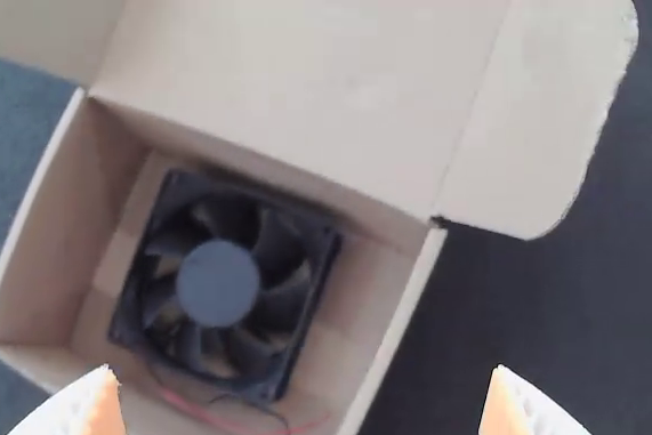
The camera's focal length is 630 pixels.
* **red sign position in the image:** not visible
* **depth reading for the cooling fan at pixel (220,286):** 12 inches
